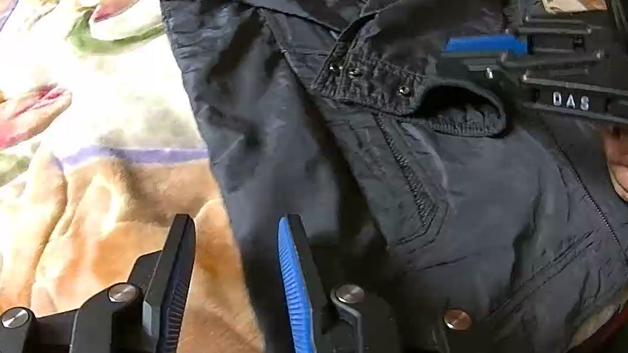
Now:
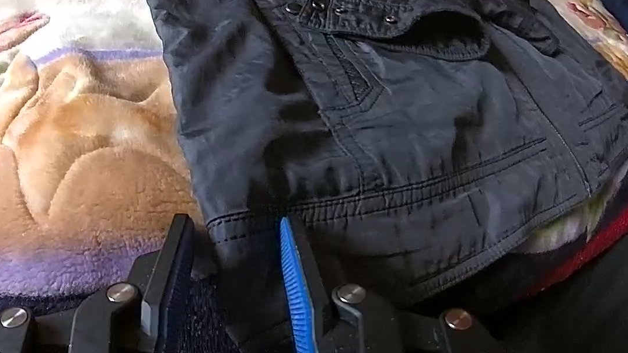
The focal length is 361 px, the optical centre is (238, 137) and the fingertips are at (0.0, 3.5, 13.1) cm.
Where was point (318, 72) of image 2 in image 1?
[378, 184]
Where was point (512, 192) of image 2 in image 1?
[560, 300]
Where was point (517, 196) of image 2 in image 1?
[564, 304]
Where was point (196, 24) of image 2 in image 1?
[244, 122]
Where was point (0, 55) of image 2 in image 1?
[20, 146]
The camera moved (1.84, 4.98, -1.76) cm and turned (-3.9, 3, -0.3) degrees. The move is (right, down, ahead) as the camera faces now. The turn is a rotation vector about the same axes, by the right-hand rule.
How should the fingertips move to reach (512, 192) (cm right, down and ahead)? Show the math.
Match in image 1: (560, 300)
Lens distortion: too large to triangulate
Depth ≈ 14.0 cm
Right of the camera ≈ 13.6 cm
Down from the camera ≈ 2.7 cm
Offset = (right, down, depth) - fingertips = (13.6, 2.7, 14.0) - (0.0, 3.5, 13.1) = (13.6, -0.8, 0.9) cm
Between the fingers? no
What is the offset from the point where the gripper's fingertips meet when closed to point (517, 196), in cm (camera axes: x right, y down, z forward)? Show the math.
Match in image 1: (564, 304)
Lens distortion: too large to triangulate
Depth ≈ 13.8 cm
Right of the camera ≈ 13.9 cm
Down from the camera ≈ 2.9 cm
Offset = (right, down, depth) - fingertips = (13.9, 2.9, 13.8) - (0.0, 3.5, 13.1) = (13.9, -0.6, 0.7) cm
Between the fingers? no
